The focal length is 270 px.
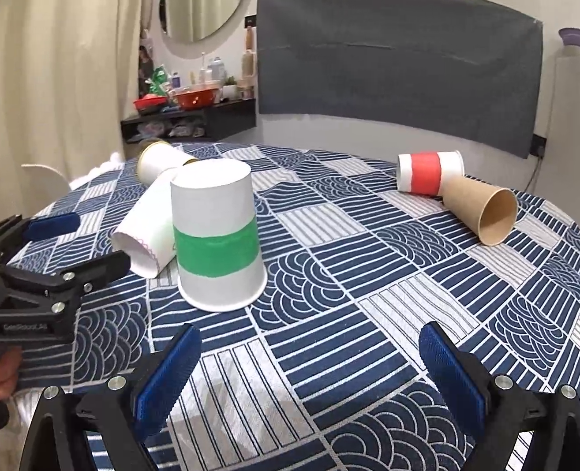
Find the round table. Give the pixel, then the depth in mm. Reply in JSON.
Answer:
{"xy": [396, 309], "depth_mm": 184}

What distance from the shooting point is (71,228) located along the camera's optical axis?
0.623ft

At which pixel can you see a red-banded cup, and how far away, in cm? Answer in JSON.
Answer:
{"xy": [429, 173], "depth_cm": 32.3}

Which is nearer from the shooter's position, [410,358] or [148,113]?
[410,358]

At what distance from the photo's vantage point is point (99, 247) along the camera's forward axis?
259 mm

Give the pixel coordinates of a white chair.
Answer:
(45, 181)

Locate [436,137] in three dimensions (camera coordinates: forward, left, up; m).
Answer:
(0.877, -0.547, 0.379)

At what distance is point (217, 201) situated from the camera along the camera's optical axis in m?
0.15

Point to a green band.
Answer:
(217, 239)

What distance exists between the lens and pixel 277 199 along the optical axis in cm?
34.0

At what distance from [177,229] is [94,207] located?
0.31m

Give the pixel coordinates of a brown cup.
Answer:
(482, 212)

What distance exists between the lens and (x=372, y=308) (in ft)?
0.61

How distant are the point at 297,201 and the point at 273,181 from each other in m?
0.08

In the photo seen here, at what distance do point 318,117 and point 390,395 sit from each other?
108.2cm

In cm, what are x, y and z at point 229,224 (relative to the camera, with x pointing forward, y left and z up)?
(16.2, 3.7, 0.7)

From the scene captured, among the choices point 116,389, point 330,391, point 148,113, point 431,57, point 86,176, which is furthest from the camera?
point 148,113

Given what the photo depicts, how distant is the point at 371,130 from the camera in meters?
0.98

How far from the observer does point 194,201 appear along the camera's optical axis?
15.0 cm

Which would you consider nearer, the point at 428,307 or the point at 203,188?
the point at 203,188

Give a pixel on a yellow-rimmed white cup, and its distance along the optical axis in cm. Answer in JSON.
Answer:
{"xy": [160, 164], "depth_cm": 34.0}

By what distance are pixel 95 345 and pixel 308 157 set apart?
43.1cm

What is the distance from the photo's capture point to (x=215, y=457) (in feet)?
0.32
